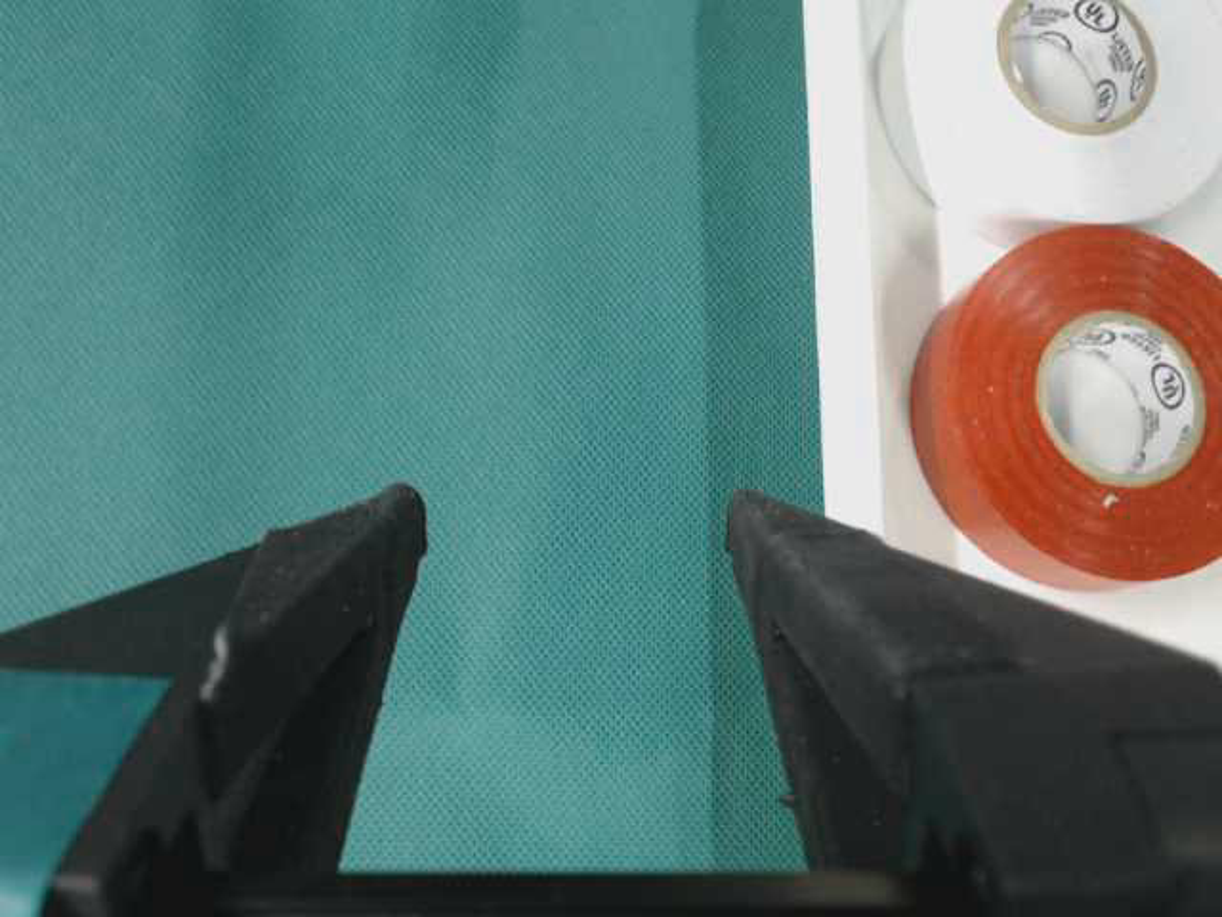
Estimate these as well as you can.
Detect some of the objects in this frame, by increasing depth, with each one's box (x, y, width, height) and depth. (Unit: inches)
- red electrical tape roll: [911, 227, 311, 361]; 9.6 in
- white electrical tape roll: [878, 0, 344, 239]; 10.2 in
- white box: [804, 0, 418, 663]; 10.6 in

